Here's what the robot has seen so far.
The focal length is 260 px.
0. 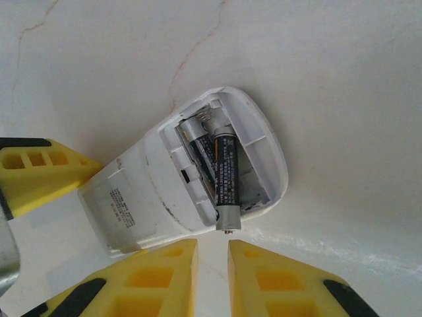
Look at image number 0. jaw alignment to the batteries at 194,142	left: 0.8 cm, up: 2.8 cm
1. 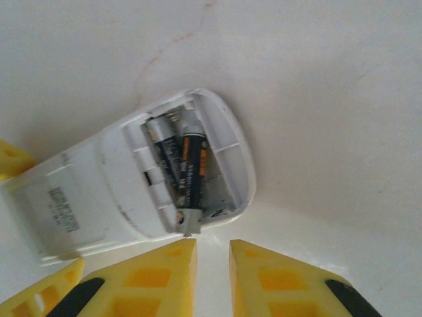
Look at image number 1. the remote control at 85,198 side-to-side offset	left: 6.1 cm
